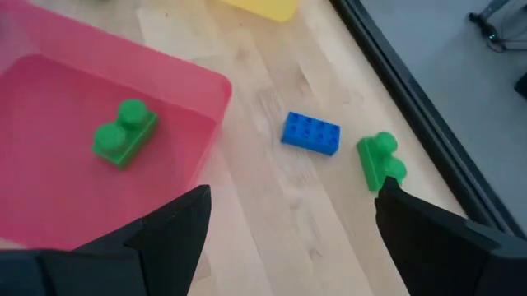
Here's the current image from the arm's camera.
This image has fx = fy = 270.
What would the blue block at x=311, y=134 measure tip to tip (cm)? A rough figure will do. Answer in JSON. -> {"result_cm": 6}
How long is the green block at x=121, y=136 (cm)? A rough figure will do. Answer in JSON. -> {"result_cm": 6}
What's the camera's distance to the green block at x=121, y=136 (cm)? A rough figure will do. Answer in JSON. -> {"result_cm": 24}
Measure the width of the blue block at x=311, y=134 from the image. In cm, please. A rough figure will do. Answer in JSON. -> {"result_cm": 4}
